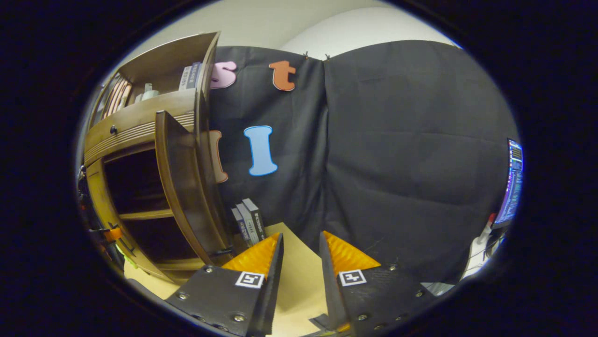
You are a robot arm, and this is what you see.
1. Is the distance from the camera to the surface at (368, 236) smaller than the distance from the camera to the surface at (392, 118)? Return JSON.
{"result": false}
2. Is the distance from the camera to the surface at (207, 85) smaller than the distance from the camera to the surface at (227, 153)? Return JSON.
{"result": true}
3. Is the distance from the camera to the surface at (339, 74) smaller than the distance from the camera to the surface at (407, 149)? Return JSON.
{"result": false}
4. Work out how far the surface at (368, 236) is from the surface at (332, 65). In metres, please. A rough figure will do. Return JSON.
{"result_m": 1.30}
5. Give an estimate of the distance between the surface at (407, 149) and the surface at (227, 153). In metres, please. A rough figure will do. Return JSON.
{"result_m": 0.85}
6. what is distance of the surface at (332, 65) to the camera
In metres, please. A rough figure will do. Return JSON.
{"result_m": 0.80}
